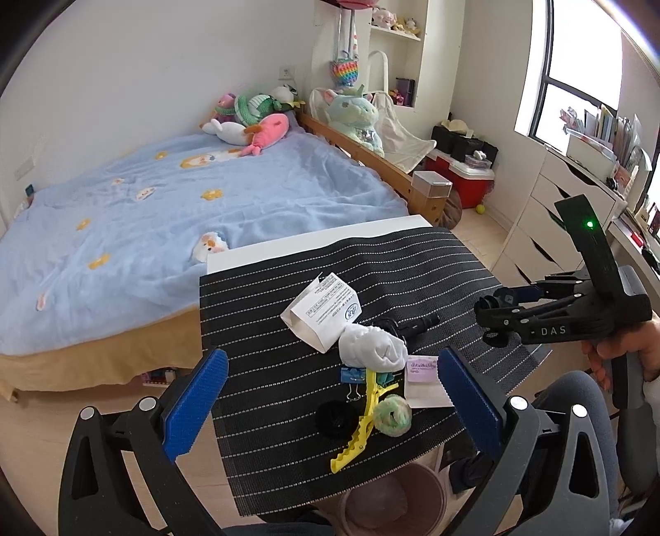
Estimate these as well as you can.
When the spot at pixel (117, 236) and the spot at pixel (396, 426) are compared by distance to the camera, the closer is the spot at pixel (396, 426).
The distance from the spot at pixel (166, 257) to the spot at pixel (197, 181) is 42 centimetres.
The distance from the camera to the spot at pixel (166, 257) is 43 centimetres.
